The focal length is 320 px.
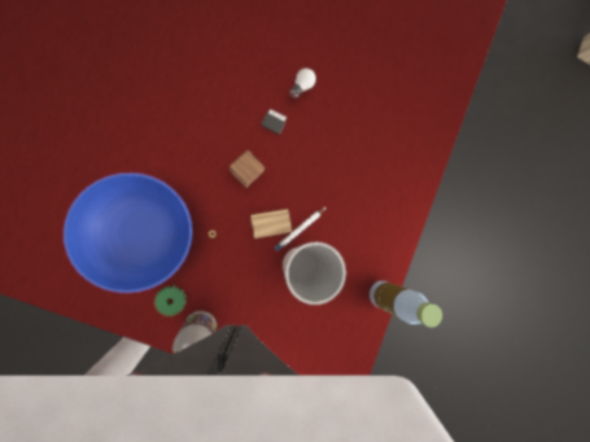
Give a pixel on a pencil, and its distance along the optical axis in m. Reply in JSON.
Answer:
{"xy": [298, 230], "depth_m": 0.541}

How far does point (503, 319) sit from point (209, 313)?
1.60m

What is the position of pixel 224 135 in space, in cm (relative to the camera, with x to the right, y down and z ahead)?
(-11.8, -14.4, 52.9)

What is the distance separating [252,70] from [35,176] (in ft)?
1.24

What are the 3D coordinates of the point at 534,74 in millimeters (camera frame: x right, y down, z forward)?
(1243, -763, 1656)

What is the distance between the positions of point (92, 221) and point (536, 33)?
7.220ft

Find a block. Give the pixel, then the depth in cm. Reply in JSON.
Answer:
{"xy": [271, 223], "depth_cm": 51.8}

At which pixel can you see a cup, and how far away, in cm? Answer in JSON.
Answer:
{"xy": [314, 272], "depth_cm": 54.3}

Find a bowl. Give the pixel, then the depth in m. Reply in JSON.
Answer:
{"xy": [127, 232], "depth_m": 0.493}

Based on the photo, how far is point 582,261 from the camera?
1.67m

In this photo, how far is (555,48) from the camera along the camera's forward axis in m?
1.69

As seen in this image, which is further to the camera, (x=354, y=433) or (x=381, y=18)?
(x=381, y=18)

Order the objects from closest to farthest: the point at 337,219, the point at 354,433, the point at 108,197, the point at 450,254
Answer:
the point at 354,433 → the point at 108,197 → the point at 337,219 → the point at 450,254

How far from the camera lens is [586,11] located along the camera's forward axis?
1733 mm

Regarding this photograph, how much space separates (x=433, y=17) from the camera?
0.61 meters

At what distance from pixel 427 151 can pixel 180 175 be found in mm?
446

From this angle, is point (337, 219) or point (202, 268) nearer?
point (202, 268)

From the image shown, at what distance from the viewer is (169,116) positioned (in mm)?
513

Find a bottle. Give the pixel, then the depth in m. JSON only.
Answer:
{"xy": [195, 329], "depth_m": 0.427}

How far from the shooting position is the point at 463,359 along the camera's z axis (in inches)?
60.12

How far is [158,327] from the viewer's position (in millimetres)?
502

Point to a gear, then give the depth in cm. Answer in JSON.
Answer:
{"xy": [165, 303], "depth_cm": 49.2}

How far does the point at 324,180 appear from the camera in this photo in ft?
1.84
